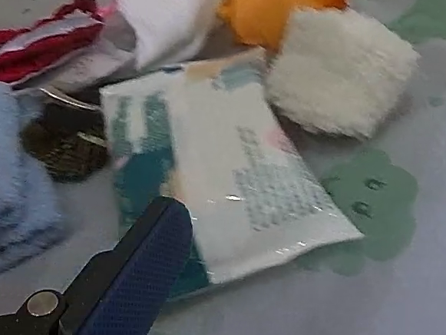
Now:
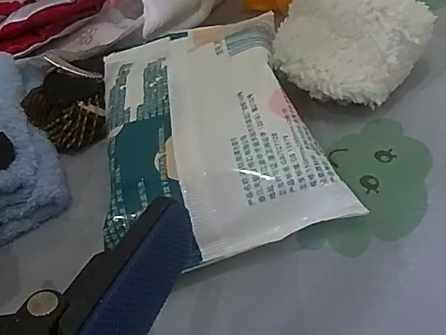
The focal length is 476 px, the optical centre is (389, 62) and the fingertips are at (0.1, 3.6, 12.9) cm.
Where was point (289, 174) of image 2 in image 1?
[289, 202]
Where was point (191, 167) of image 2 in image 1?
[196, 196]
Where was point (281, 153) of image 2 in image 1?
[280, 183]
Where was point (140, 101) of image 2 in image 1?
[142, 133]
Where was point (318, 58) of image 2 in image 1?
[311, 93]
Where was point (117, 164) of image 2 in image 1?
[125, 194]
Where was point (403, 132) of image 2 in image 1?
[390, 161]
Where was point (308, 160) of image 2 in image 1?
[307, 190]
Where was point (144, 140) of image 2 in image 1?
[149, 172]
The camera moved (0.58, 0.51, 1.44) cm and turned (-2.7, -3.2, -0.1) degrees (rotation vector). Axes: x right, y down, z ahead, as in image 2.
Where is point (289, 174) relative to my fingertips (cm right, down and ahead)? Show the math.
Same point in image 1: (289, 202)
Lens distortion: small
With the camera's turn undone = (289, 202) rotated by (2.7, 3.2, 0.1) degrees = (317, 177)
Parallax in x = 317 - 289 = 28 px
Pixels from centre = 317 - 389 = -72 px
Depth = (focal length * move right - pixels from centre * move ahead) / parallax = (476 * 0.58 - (-72) * 1.44) / 28 = (276.08 - (-103.68)) / 28 = 379.76 / 28 = 13.6 cm
Right of the camera: about -3.0 cm
Down from the camera: about 3.3 cm
From the fingertips = (right, down, depth) - fingertips = (-3.0, 3.3, 13.6) - (0.1, 3.6, 12.9) = (-3.1, -0.3, 0.7) cm
Between the fingers? maybe
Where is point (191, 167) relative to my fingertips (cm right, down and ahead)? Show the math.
Same point in image 1: (196, 196)
Lens distortion: large, but it mostly cancels out here
With the camera's turn undone = (196, 196) rotated by (2.7, 3.2, 0.1) degrees = (228, 169)
Parallax in x = 228 - 191 = 37 px
Pixels from centre = 228 - 389 = -161 px
Depth = (focal length * move right - pixels from centre * move ahead) / parallax = (476 * 0.58 - (-161) * 1.44) / 37 = (276.08 - (-231.84)) / 37 = 507.92 / 37 = 13.7 cm
Right of the camera: about -6.2 cm
Down from the camera: about 3.3 cm
From the fingertips = (right, down, depth) - fingertips = (-6.2, 3.3, 13.7) - (0.1, 3.6, 12.9) = (-6.3, -0.3, 0.8) cm
Between the fingers? no
